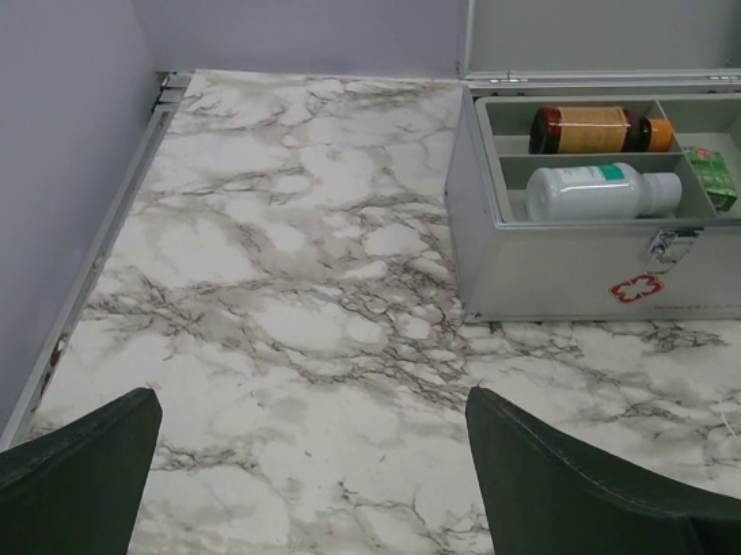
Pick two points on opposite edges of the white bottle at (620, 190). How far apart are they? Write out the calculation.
Physical span ≈ 10.7 cm
Edges: (525, 195), (682, 188)
Span in pixels = √((682 − 525)² + (195 − 188)²) = 157 px
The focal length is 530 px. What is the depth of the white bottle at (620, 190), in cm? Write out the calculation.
Distance = focal length × physical span ÷ span in pixels = 530 × 10.7 ÷ 157 = 36.1 cm
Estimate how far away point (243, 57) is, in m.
0.65
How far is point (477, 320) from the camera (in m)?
0.45
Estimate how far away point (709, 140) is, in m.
0.45
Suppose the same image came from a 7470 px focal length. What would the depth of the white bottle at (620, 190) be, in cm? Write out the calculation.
Distance = focal length × physical span ÷ span in pixels = 7470 × 10.7 ÷ 157 = 509.1 cm
